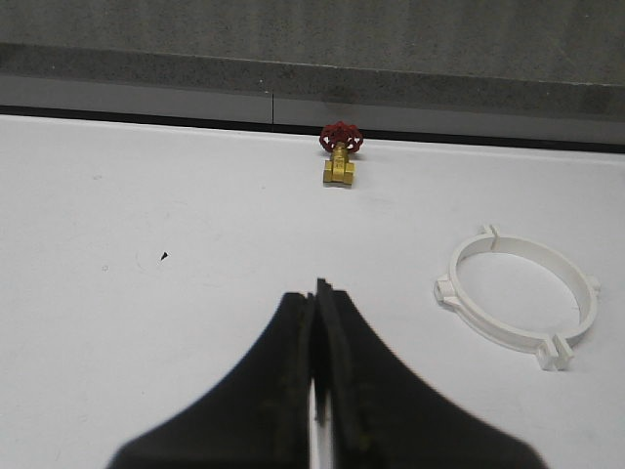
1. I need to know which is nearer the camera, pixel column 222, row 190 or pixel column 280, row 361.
pixel column 280, row 361
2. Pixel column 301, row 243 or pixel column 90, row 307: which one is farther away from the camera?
pixel column 301, row 243
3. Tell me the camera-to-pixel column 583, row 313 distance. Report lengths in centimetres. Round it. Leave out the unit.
43
